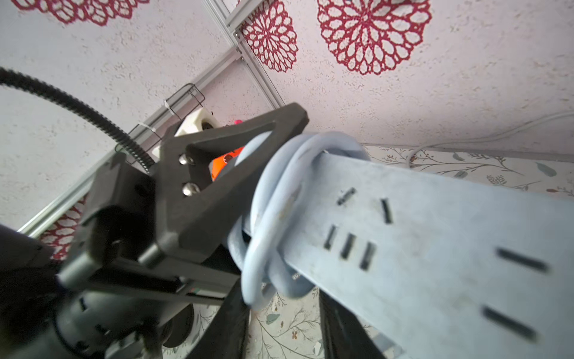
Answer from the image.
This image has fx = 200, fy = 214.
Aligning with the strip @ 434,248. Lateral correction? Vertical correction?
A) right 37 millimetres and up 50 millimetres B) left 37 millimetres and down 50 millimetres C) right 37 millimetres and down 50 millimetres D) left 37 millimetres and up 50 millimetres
A
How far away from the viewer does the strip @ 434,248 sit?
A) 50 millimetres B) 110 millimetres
A
